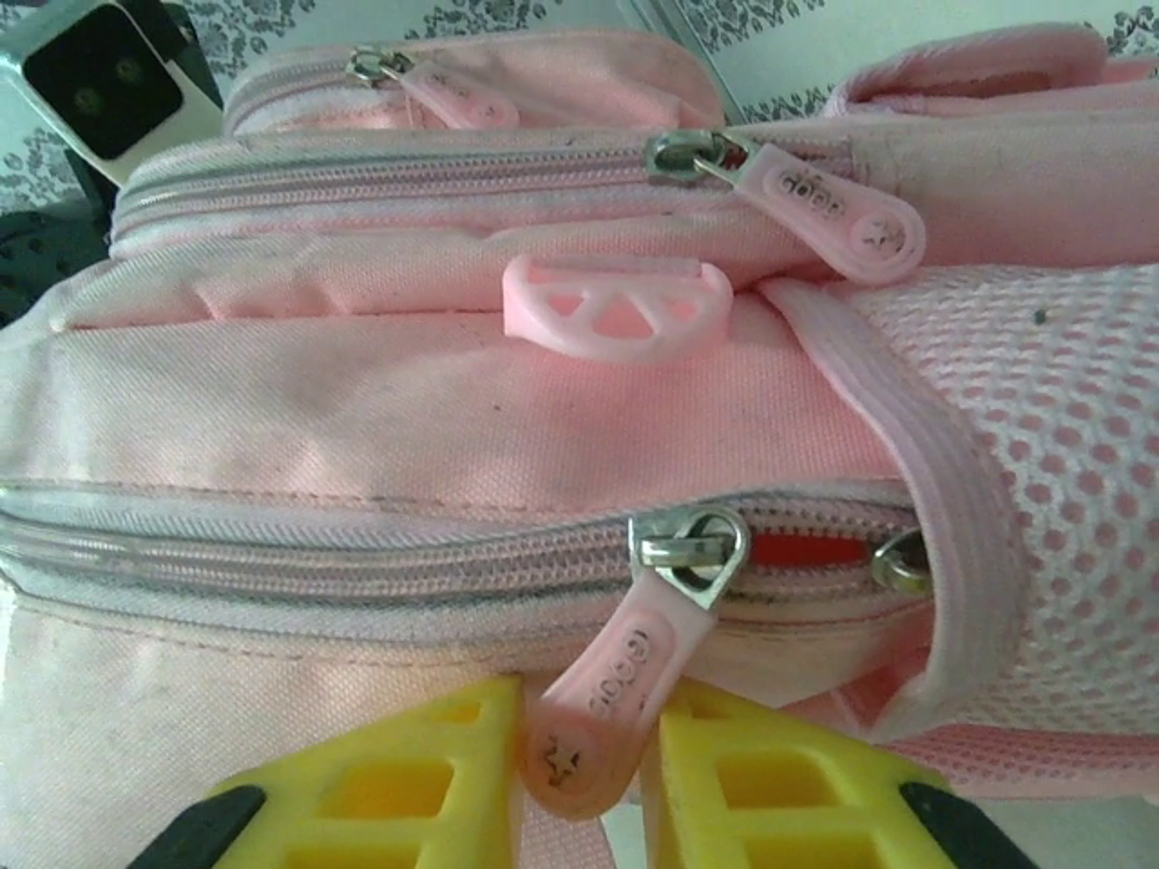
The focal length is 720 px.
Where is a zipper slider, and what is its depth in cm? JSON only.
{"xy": [589, 725], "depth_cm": 8.0}
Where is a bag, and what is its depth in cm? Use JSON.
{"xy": [368, 475], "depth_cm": 9.7}
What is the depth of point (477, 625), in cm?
9.5
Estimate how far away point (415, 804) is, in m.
0.072
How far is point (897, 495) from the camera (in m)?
0.086
